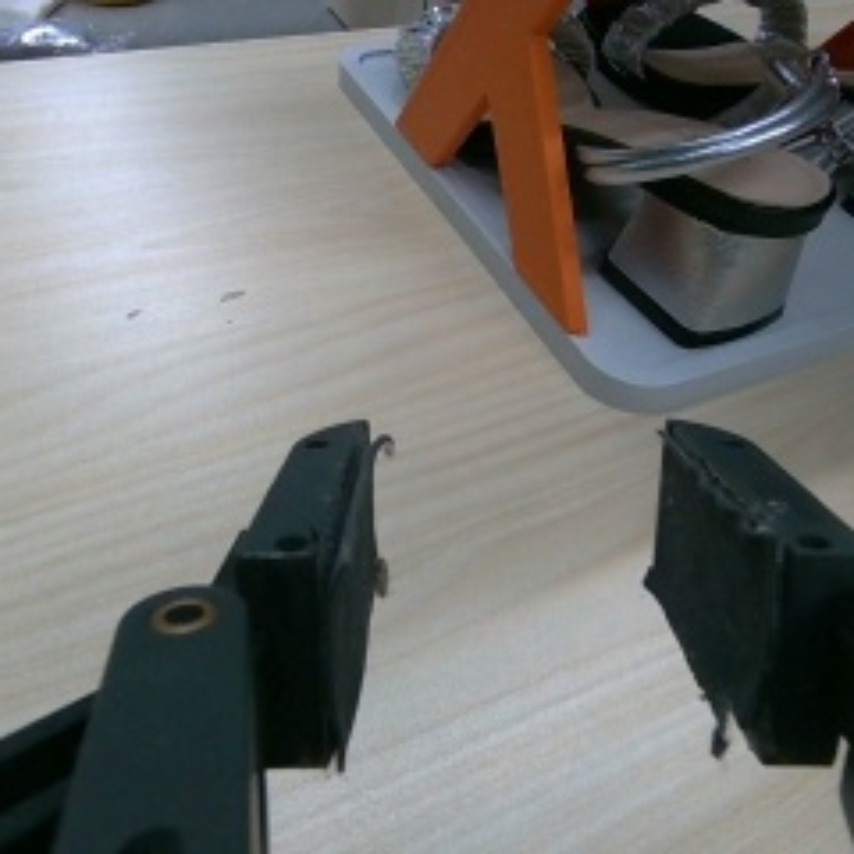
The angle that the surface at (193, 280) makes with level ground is 0 degrees.
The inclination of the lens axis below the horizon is 49 degrees.
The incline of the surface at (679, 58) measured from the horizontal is 5 degrees.
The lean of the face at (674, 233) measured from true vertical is 1 degree.
